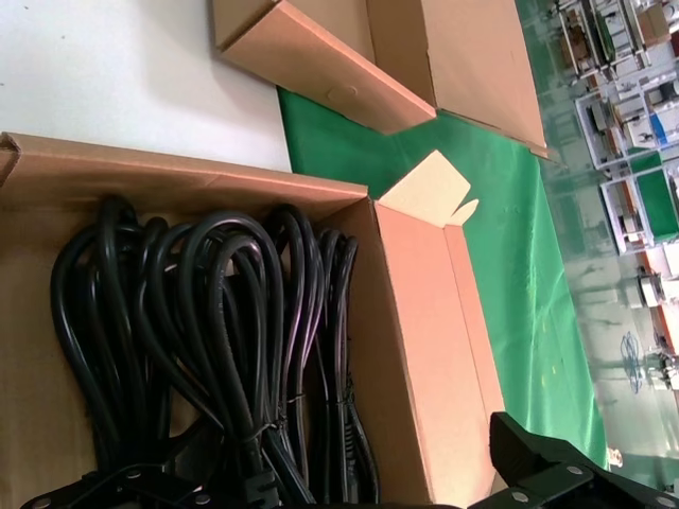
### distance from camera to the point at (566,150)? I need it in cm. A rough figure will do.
365 cm

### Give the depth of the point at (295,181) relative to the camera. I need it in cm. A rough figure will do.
20 cm

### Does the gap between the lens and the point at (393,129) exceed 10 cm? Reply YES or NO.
YES

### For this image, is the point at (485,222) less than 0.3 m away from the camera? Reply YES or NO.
NO

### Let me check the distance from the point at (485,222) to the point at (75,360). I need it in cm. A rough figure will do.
46 cm

